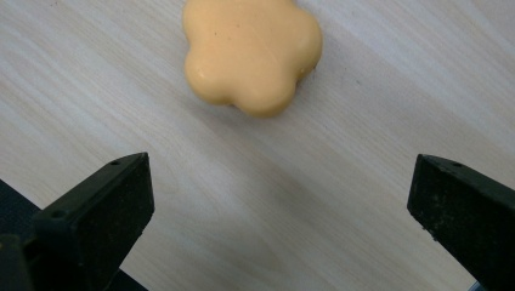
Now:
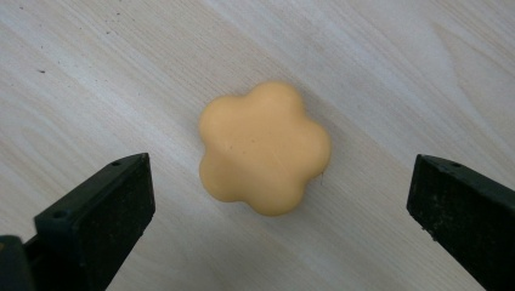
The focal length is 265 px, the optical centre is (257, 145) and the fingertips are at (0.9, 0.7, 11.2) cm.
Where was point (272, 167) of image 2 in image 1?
[259, 54]
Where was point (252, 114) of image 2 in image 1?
out of view
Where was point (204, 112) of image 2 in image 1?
[187, 3]
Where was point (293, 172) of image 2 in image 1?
[281, 59]
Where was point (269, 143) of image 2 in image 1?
[255, 28]
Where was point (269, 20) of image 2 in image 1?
out of view
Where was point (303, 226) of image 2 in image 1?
[298, 143]
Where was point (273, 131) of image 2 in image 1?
[259, 15]
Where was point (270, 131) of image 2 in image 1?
[255, 15]
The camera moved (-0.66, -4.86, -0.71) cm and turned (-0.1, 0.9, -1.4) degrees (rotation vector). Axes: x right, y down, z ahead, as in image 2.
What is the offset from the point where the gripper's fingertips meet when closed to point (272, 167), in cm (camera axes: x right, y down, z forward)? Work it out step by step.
In image 1: (259, 54)
Lens distortion: small
With the camera's turn undone = (259, 54) rotated by (0.1, -0.9, 1.4) degrees = (257, 54)
Parallax in y = 54 − 167 = -113 px
Pixels from centre = 54 − 145 = -91 px
Depth = (focal length × move down − pixels from centre × move ahead) / parallax = (265 × (-4.86) − (-91) × (-0.71)) / (-113) = (-1287.9 − 64.61) / (-113) = -1352.51 / (-113) = 12.0 cm
Right of the camera = (x − centre x) × depth / focal length = (272 − 257) × 12.0 / 265 = 0.7 cm
Down from the camera = (y − centre y) × depth / focal length = (167 − 145) × 12.0 / 265 = 1.0 cm
Offset = (right, down, depth) − fingertips = (0.7, 1.0, 12.0) − (0.9, 0.7, 11.2) = (-0.2, 0.3, 0.8) cm
Between the fingers? maybe
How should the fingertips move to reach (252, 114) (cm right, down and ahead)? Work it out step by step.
In image 1: out of view, so can't triangulate
Estimated depth ≈ 11.9 cm
Right of the camera = (x − centre x) × depth / focal length = (252 − 257) × 11.9 / 265 = -0.2 cm
Down from the camera = (y − centre y) × depth / focal length = (114 − 145) × 11.9 / 265 = -1.4 cm
Offset = (right, down, depth) − fingertips = (-0.2, -1.4, 11.9) − (0.9, 0.7, 11.2) = (-1.1, -2.1, 0.7) cm
Between the fingers? maybe
